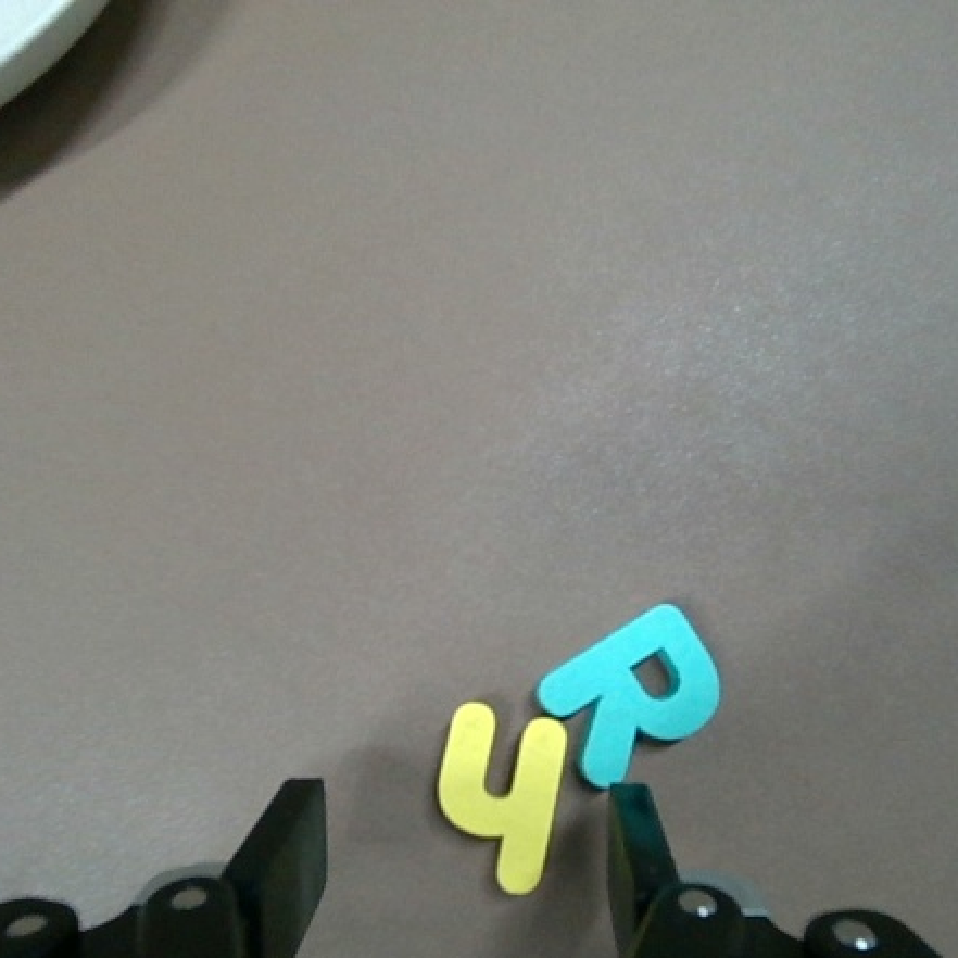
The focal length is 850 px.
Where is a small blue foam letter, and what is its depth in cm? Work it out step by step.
Position in the image: (600, 674)
Endpoints: (589, 723), (708, 651)
Apparent size = sqrt((708 - 589)^2 + (723 - 651)^2) = 139 px
Actual size: about 2.8 cm
Distance = focal length * actual size / apparent size = 850 * 2.8 / 139 = 17.1 cm
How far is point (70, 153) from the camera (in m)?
0.193
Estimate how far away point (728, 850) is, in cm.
17.0
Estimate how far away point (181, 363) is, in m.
0.184
